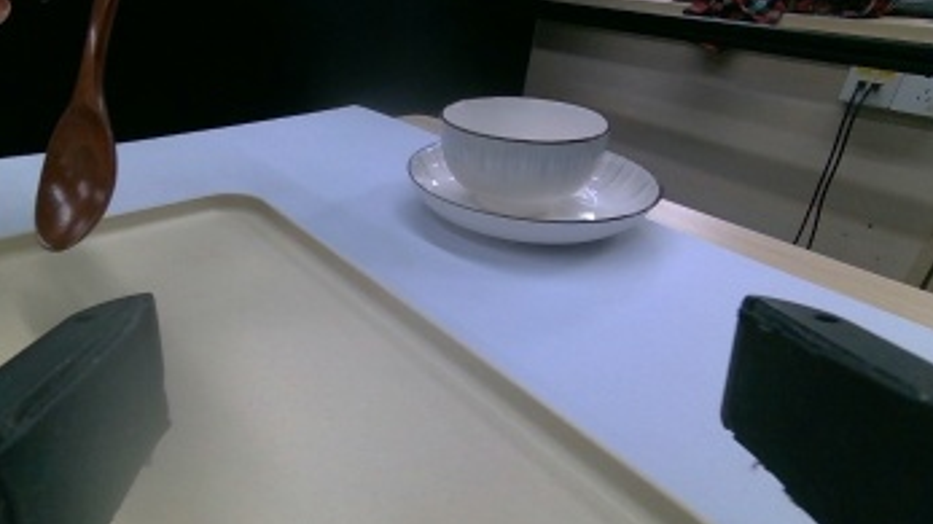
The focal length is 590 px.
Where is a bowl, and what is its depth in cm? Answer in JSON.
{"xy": [520, 143], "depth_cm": 35.4}
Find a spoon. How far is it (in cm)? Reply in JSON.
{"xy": [76, 176], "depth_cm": 25.1}
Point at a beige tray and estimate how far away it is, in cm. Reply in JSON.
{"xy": [361, 471], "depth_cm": 21.9}
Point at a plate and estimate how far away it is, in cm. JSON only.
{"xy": [584, 224], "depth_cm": 35.7}
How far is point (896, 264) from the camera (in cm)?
124.5
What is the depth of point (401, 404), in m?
0.251
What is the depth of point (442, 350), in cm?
27.8
